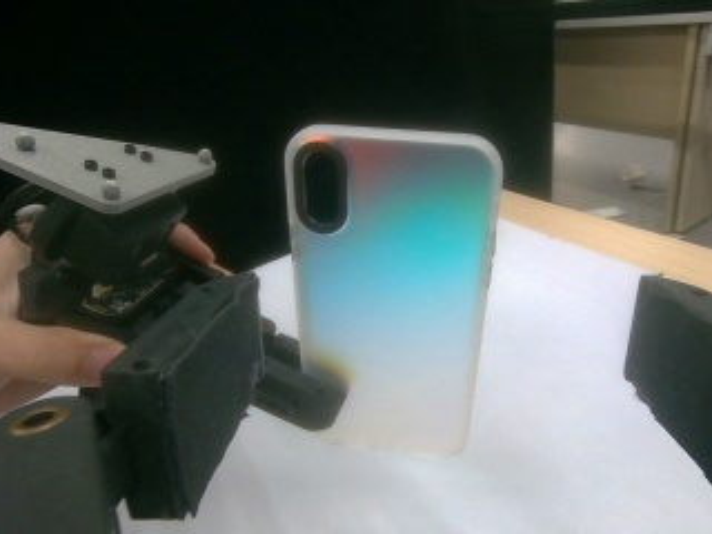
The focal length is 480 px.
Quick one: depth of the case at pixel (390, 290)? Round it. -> It's 18 centimeters away.
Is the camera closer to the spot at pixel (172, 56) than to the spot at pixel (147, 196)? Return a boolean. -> false
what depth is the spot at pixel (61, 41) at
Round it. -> Depth: 94 centimeters.
